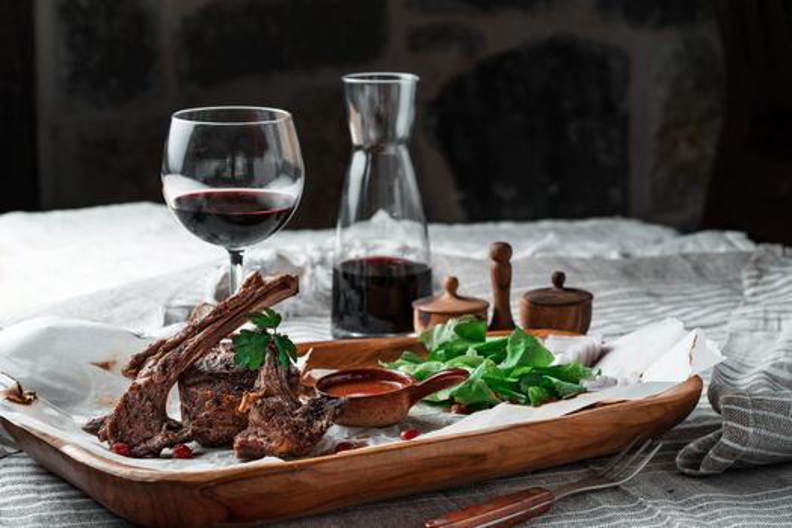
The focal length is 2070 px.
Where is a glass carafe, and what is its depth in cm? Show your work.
Location: (380, 213)
Edges: (377, 334), (383, 74)
Span in the image = √((383 − 377)² + (334 − 74)²) = 260 px
True span ≈ 21.0 cm
Depth = focal length × true span ÷ span in the image = 2070 × 21.0 ÷ 260 = 167.2 cm
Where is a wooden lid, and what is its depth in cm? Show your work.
Location: (450, 302)
Edges: (414, 300), (488, 302)
Span in the image = √((488 − 414)² + (302 − 300)²) = 74 px
True span ≈ 5.7 cm
Depth = focal length × true span ÷ span in the image = 2070 × 5.7 ÷ 74 = 159.4 cm
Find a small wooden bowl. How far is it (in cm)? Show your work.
Location: (385, 400)
Edges: (317, 392), (466, 377)
Span in the image = √((466 − 317)² + (392 − 377)²) = 150 px
True span ≈ 10.1 cm
Depth = focal length × true span ÷ span in the image = 2070 × 10.1 ÷ 150 = 139.4 cm
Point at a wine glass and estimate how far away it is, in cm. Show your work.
Location: (233, 175)
Edges: (227, 107), (237, 290)
Span in the image = √((237 − 227)² + (290 − 107)²) = 183 px
True span ≈ 13.0 cm
Depth = focal length × true span ÷ span in the image = 2070 × 13.0 ÷ 183 = 147.0 cm
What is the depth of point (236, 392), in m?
1.355
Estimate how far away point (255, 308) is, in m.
1.364
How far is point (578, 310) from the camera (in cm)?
160.3
